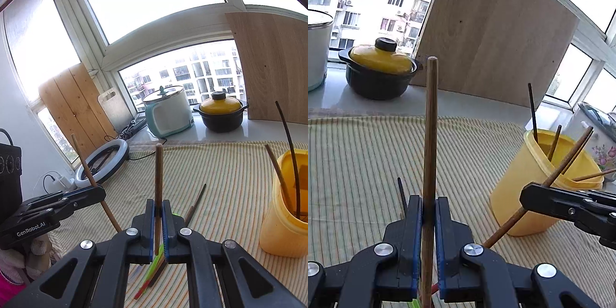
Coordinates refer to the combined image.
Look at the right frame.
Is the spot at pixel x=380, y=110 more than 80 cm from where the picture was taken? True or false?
false

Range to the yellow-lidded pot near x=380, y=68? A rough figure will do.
roughly 44 cm

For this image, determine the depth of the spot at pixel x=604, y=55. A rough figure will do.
roughly 97 cm

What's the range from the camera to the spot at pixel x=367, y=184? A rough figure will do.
roughly 32 cm

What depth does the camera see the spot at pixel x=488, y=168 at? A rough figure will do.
roughly 47 cm

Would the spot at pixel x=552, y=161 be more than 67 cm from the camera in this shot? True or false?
false

